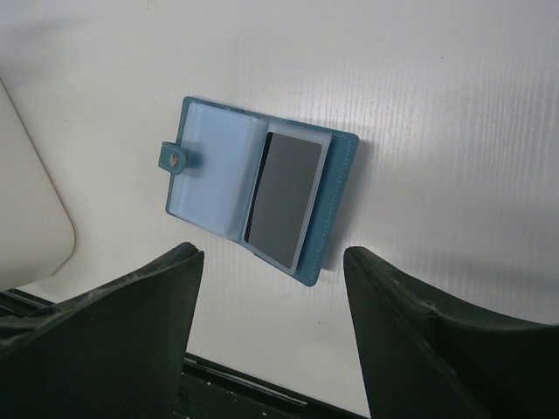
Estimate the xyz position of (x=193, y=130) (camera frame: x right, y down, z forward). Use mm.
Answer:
(-67, -66, 270)

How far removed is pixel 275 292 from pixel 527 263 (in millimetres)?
167

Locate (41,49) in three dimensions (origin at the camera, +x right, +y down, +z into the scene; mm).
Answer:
(-254, -177, 358)

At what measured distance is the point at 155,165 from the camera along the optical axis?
0.306 metres

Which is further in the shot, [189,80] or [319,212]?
[189,80]

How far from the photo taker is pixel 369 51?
0.724ft

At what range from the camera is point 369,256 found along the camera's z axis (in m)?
0.121

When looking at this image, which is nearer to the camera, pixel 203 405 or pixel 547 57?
pixel 547 57

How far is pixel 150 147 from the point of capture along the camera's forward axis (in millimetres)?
306

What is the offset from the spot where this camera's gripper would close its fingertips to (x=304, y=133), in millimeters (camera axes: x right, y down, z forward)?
(20, -71, 75)

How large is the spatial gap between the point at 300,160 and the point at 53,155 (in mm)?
296

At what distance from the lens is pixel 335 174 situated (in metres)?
0.216

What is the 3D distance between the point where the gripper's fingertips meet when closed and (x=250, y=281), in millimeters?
133

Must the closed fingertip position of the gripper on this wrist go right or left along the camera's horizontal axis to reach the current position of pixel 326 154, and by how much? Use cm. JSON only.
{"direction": "right", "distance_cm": 3.3}

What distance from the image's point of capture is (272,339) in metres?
0.272

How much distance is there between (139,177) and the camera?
31.6cm

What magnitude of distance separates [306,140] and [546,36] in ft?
0.474

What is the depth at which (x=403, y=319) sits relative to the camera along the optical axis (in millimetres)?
79

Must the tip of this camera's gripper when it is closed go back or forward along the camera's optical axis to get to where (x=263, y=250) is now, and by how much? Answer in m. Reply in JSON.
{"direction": "forward", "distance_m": 0.101}

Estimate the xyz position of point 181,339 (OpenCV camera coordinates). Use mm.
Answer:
(-33, 44, 118)

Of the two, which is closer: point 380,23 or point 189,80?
point 380,23

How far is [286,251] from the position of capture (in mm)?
236

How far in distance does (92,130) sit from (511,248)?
368 mm

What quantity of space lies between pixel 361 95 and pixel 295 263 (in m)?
0.121

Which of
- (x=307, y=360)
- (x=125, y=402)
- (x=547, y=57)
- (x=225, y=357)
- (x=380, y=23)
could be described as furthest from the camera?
(x=225, y=357)

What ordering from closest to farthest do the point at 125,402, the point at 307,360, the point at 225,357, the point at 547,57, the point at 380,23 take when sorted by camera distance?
the point at 125,402, the point at 547,57, the point at 380,23, the point at 307,360, the point at 225,357
